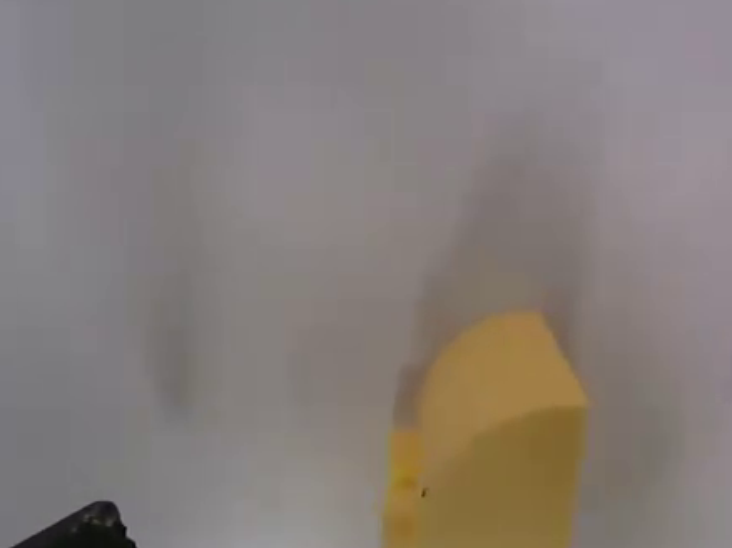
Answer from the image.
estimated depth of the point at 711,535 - 4.5 inches
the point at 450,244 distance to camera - 4.0 inches
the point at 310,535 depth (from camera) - 4.7 inches
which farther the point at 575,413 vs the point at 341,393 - The point at 341,393
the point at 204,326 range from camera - 4.3 inches
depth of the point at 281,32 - 3.7 inches
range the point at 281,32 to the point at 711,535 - 4.5 inches
